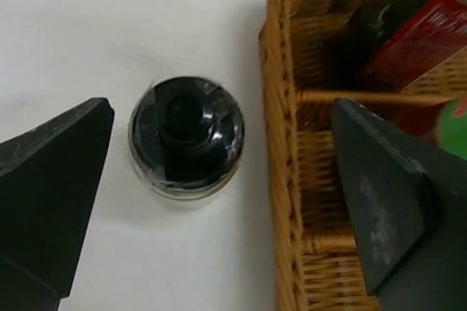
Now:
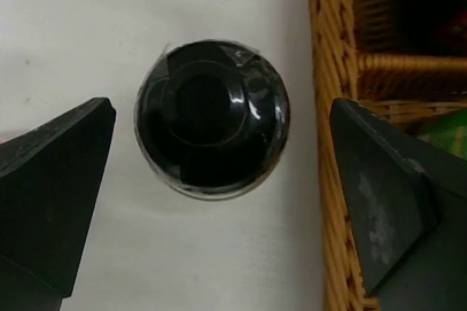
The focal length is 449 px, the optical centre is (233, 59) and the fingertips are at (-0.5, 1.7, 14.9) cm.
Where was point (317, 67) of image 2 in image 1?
[266, 104]
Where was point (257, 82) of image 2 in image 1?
[220, 105]
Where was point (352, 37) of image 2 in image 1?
[291, 77]
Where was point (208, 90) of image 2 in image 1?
[189, 105]
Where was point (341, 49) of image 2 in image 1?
[283, 87]
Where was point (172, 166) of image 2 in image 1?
[158, 166]
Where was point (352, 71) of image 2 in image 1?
[292, 104]
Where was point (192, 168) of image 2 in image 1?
[172, 167]
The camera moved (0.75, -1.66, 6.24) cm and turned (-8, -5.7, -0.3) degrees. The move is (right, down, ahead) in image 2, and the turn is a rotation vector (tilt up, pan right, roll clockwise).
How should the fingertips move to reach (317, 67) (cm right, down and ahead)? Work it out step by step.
Same point in image 1: (266, 104)
Lens distortion: small
Corrected for the turn = (266, 104) rotated by (8, 5.7, 0.3) degrees = (311, 42)
Parallax in y = 42 - 67 = -25 px
Pixels from centre = 42 - 59 = -17 px
Depth = (focal length * move down - pixels from centre * move ahead) / parallax = (449 * (-1.66) - (-17) * 6.24) / (-25) = (-745.34 - (-106.08)) / (-25) = -639.26 / (-25) = 25.6 cm
Right of the camera = (x - centre x) * depth / focal length = (317 - 233) * 25.6 / 449 = 4.8 cm
Down from the camera = (y - centre y) * depth / focal length = (67 - 59) * 25.6 / 449 = 0.5 cm
From the fingertips = (right, down, depth) - fingertips = (4.8, 0.5, 25.6) - (-0.5, 1.7, 14.9) = (5.3, -1.2, 10.7) cm
Would closing now pinch that exact spot? no
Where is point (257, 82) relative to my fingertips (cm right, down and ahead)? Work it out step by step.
Same point in image 1: (220, 105)
Lens distortion: small
Corrected for the turn = (220, 105) rotated by (8, 5.7, 0.3) degrees = (265, 42)
Parallax in y = 42 - 82 = -40 px
Pixels from centre = 42 - 59 = -17 px
Depth = (focal length * move down - pixels from centre * move ahead) / parallax = (449 * (-1.66) - (-17) * 6.24) / (-40) = (-745.34 - (-106.08)) / (-40) = -639.26 / (-40) = 16.0 cm
Right of the camera = (x - centre x) * depth / focal length = (257 - 233) * 16.0 / 449 = 0.9 cm
Down from the camera = (y - centre y) * depth / focal length = (82 - 59) * 16.0 / 449 = 0.8 cm
From the fingertips = (right, down, depth) - fingertips = (0.9, 0.8, 16.0) - (-0.5, 1.7, 14.9) = (1.4, -0.9, 1.1) cm
Would closing now pinch that exact spot? maybe
